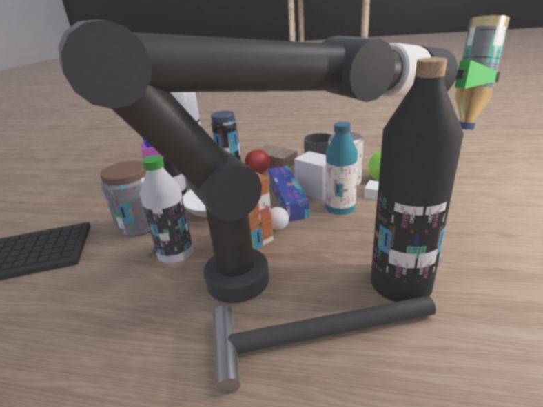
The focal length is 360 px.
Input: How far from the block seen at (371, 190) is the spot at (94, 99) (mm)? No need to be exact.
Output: approx. 562 mm
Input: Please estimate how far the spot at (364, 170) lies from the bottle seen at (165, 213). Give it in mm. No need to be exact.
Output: approx. 512 mm
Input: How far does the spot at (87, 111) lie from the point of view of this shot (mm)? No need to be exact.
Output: approx. 1639 mm
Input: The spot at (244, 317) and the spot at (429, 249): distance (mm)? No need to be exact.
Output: approx. 260 mm
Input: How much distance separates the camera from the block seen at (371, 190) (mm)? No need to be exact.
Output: approx. 747 mm
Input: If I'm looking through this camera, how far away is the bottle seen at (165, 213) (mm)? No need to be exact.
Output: approx. 568 mm
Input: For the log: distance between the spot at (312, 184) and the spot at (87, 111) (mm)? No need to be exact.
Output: approx. 1326 mm
